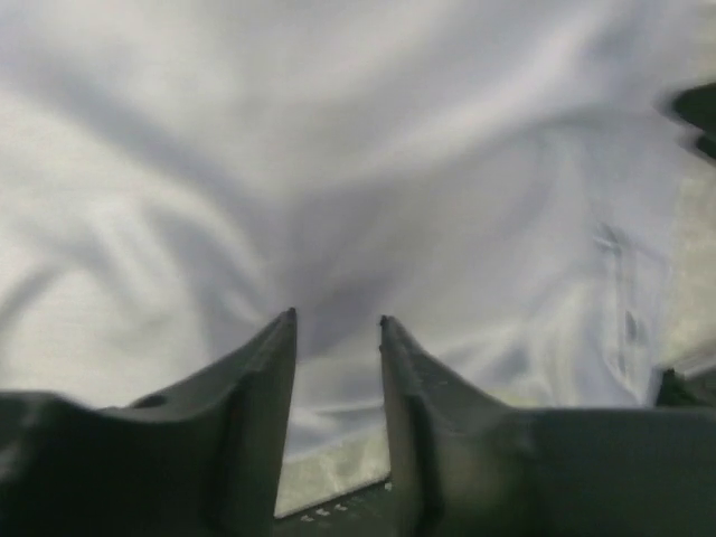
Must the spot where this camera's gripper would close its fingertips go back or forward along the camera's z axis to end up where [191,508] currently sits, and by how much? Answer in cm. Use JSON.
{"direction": "back", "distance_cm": 8.5}

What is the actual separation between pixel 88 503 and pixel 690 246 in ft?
1.602

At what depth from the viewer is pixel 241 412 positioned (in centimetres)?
8.0

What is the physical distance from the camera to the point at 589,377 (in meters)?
0.371

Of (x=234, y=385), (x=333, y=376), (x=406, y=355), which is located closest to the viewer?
(x=234, y=385)

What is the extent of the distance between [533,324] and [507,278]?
51 millimetres

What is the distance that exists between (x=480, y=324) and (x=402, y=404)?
0.237m

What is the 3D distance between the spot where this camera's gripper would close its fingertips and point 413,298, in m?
0.136

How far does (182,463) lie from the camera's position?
5.5 cm

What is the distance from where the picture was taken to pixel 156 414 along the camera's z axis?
0.212 feet

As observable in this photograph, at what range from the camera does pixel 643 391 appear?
40.4cm

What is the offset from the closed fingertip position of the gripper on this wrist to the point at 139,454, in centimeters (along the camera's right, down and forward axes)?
(-1.8, 0.3, -10.1)

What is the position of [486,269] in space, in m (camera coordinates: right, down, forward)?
(0.087, -0.002, 0.295)

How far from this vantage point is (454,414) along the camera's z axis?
70mm

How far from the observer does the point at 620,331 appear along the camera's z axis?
379 millimetres

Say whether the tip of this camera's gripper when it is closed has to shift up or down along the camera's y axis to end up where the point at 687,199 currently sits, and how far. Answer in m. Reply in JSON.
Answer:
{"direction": "up", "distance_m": 0.081}

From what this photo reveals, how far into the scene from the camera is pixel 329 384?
28.2 centimetres

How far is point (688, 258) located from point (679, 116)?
18.0cm

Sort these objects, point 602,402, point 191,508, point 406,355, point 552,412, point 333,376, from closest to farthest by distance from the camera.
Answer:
point 552,412
point 191,508
point 406,355
point 333,376
point 602,402

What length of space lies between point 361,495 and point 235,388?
0.265 m

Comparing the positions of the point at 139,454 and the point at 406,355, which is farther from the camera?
the point at 406,355

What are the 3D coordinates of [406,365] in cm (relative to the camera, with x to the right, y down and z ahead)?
(1.1, 2.1, 9.8)

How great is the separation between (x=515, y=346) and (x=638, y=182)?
17.5 centimetres

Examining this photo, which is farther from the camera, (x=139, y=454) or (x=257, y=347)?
(x=257, y=347)

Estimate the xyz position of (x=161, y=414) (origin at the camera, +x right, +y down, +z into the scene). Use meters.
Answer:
(-0.029, 0.021, 0.065)

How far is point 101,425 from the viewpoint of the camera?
4.2cm

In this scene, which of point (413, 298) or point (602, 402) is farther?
point (602, 402)
